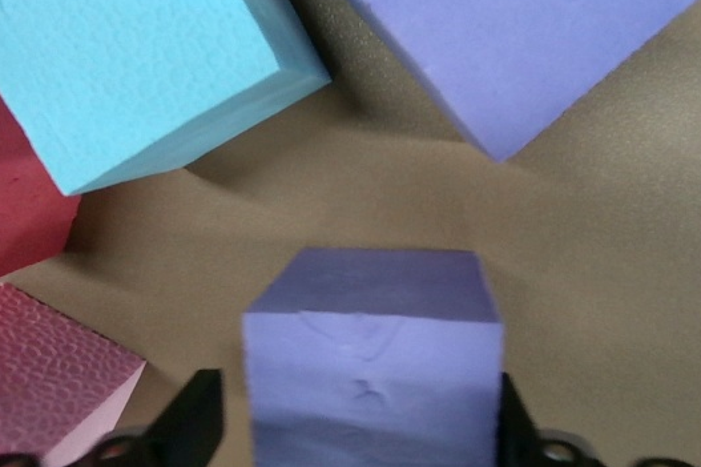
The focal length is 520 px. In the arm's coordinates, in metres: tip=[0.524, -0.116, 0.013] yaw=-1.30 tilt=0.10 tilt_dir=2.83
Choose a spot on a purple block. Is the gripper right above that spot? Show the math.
Purple block: at (370, 354)
Spot straight below the gripper: (352, 406)
Gap right in the image ~ 0.010 m
Gap up in the image ~ 0.037 m
Image right, in the arm's axes = (cos(yaw), sin(yaw)) = (cos(-1.30), sin(-1.30)) = (0.267, -0.964)
Image up, in the arm's axes = (-sin(yaw), cos(yaw)) = (0.964, 0.267)
Move = gap right * image right + gap up * image up = 0.010 * (0.267, -0.964) + 0.037 * (0.964, 0.267) = (0.038, 0.000) m
Goal = tip + move = (0.524, -0.116) + (0.038, 0.000) = (0.562, -0.116) m
Length of the move = sqrt(0.038**2 + 0.000**2) = 0.038 m
Lined up (within 0.02 m)? 0.038 >= 0.02, so no
